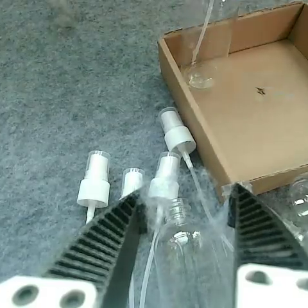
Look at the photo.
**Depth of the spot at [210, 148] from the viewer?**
approximately 20.6 cm

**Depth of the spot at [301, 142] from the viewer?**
approximately 24.5 cm

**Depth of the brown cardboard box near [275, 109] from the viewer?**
approximately 26.2 cm

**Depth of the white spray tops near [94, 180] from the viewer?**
approximately 21.5 cm

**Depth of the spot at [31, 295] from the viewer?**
approximately 7.6 cm

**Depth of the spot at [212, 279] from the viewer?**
approximately 19.6 cm

